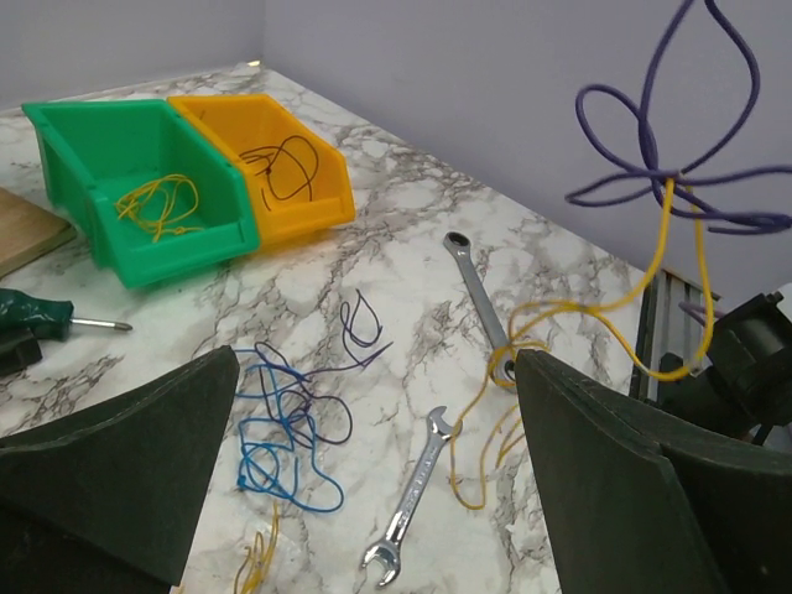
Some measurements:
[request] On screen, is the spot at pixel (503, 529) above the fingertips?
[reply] no
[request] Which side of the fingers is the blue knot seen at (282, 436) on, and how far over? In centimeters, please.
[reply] 7.7 centimeters left
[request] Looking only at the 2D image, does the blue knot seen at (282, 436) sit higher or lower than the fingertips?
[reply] lower
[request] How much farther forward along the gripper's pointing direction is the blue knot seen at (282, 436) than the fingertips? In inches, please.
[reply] ~2.7 inches
